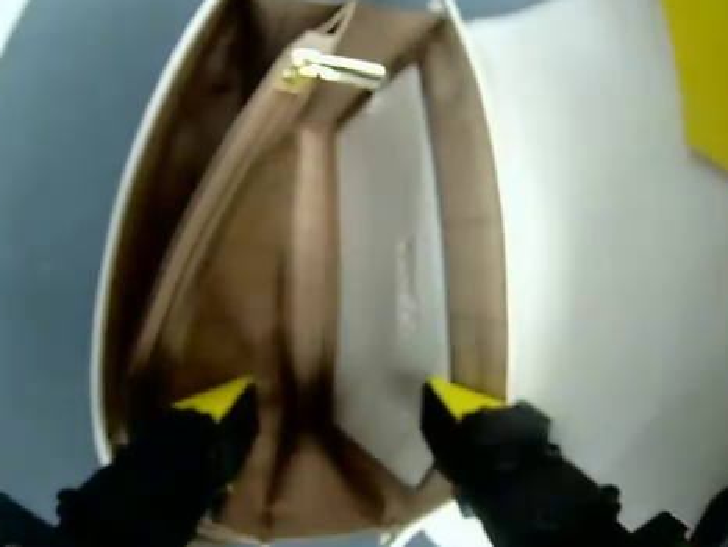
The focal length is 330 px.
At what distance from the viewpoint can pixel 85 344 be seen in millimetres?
143

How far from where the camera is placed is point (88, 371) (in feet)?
0.468

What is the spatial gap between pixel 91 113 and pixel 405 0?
0.253 m

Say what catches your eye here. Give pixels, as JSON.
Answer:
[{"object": "divider", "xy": [302, 263]}, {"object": "small gold clasp", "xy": [328, 67]}]

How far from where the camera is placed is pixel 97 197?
145mm

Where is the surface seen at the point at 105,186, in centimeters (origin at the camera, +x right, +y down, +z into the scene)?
(-15.0, -5.0, 14.7)

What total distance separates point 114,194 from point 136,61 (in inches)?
3.75

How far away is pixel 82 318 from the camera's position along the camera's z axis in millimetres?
142

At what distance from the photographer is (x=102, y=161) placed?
0.145m

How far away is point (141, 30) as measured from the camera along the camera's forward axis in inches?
5.78

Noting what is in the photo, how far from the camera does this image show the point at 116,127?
0.484ft

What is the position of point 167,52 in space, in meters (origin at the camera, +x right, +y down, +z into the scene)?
(-0.127, -0.145, 0.155)

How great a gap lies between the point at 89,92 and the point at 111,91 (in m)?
0.019

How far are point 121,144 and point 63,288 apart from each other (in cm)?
9.5

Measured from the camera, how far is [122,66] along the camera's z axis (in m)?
0.145
